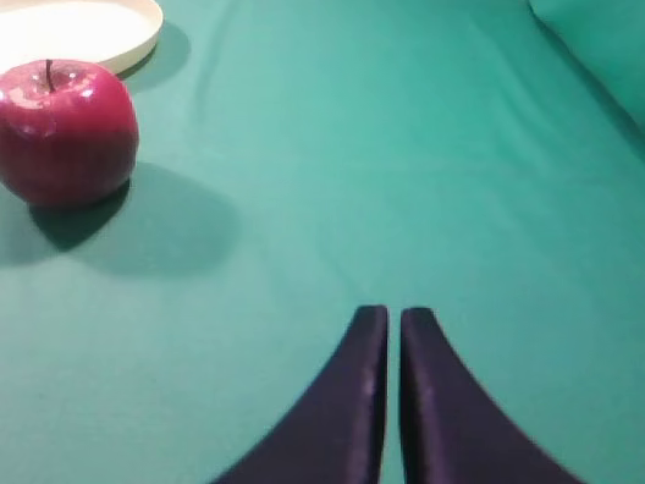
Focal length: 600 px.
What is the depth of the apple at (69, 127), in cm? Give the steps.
True span ~ 7.9 cm
Edges: (69, 60), (69, 207)
Span in pixels = 207 - 60 = 147 px
Distance from the camera = focal length * true span / span in pixels = 600 * 7.9 / 147 = 32.2 cm
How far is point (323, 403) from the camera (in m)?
0.082
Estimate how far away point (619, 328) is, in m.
0.302
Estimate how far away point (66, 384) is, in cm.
25.4
